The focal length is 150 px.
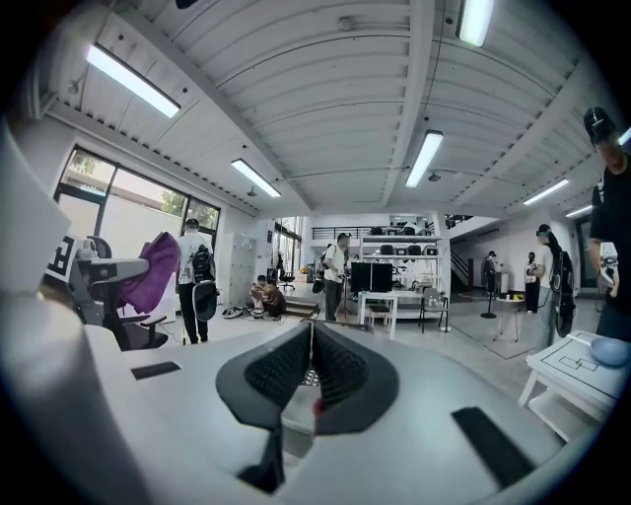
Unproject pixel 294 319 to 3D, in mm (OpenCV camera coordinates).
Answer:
(-464, 1433, 2920)

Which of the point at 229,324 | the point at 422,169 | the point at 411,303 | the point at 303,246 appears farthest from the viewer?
the point at 303,246

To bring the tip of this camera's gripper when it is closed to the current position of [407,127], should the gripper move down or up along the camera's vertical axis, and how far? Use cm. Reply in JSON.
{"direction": "up", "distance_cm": 148.5}

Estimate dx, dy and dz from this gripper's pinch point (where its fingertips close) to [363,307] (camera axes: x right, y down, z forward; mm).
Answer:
(771, 882, 2189)

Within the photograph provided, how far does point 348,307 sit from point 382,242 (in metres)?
1.79

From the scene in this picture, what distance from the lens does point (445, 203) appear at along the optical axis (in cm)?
314.5

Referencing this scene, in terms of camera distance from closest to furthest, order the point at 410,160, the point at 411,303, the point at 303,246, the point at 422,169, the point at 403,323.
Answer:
the point at 422,169, the point at 410,160, the point at 403,323, the point at 411,303, the point at 303,246

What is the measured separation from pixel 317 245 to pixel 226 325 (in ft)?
11.64

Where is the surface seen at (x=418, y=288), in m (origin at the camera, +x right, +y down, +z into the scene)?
(2.286, 0.861, 2.918)

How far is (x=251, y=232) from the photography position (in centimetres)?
439.1

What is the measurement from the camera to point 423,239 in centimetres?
291.2

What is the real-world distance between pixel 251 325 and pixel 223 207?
3.00 metres

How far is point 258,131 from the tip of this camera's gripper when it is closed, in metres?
2.39

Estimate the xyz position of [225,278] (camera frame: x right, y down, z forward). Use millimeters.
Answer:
(-2133, 666, 3138)

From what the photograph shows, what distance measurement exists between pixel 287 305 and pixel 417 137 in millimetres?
4076

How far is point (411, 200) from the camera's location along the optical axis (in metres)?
3.38

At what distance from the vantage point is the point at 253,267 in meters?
3.89

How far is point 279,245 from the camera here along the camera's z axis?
15.225 feet

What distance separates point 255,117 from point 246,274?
3353 millimetres

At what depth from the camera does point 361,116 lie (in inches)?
54.59

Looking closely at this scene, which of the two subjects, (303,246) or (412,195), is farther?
(303,246)

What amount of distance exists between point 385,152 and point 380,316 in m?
2.96

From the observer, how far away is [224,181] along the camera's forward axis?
2.85 m

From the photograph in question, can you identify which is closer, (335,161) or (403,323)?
(335,161)

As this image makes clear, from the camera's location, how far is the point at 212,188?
2899 mm

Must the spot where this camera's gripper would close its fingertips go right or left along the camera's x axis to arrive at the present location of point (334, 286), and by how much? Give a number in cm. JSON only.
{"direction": "right", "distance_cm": 31.6}

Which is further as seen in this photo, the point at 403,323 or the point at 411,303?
the point at 411,303
